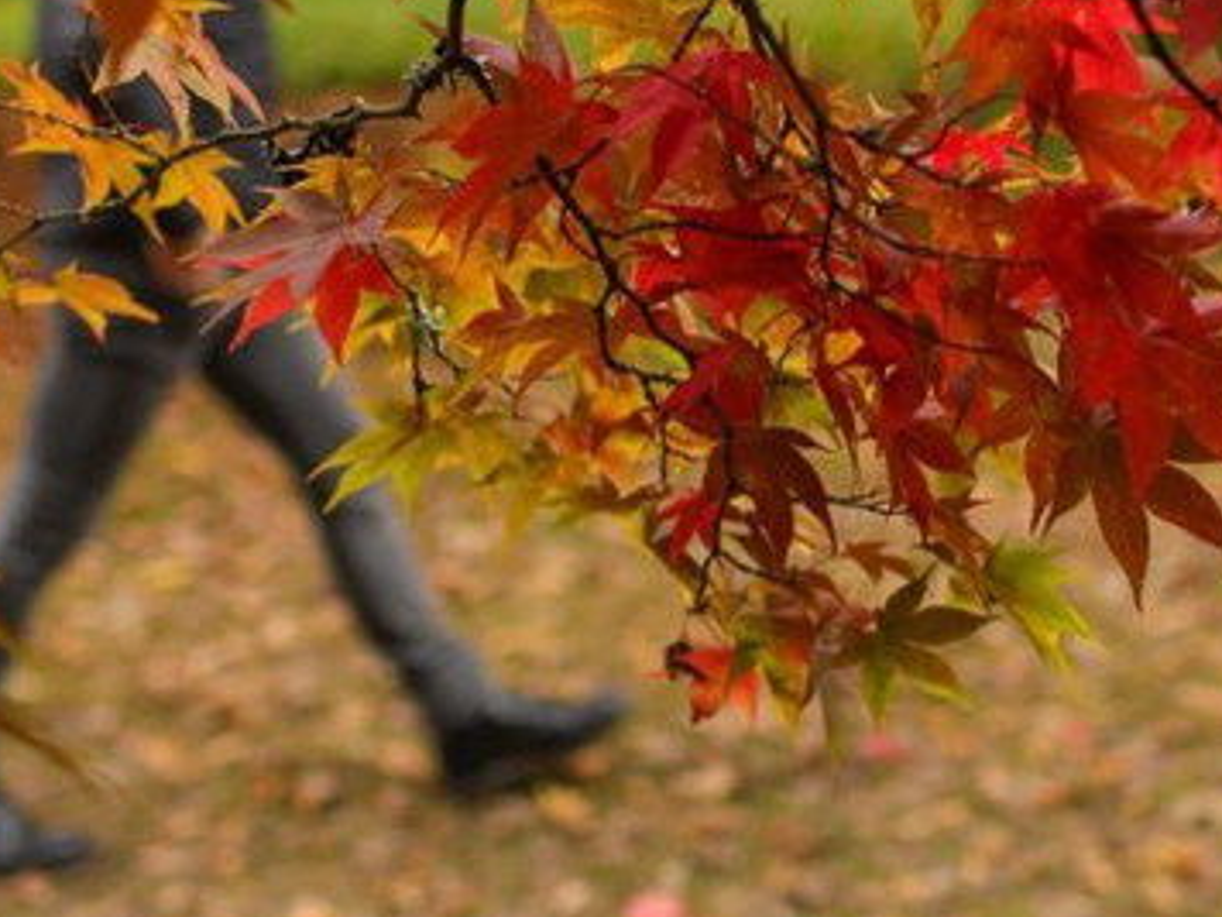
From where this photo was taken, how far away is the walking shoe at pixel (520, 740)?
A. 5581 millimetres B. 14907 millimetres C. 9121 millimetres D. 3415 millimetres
D. 3415 millimetres
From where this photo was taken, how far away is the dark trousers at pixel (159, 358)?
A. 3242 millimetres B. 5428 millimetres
A. 3242 millimetres
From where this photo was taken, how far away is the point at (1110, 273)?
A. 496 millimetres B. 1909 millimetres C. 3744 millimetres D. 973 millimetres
B. 1909 millimetres
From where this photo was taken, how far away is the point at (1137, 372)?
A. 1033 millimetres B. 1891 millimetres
B. 1891 millimetres
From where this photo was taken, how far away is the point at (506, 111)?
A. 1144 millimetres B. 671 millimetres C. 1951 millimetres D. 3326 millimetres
C. 1951 millimetres
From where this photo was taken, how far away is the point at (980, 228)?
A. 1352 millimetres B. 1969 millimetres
B. 1969 millimetres
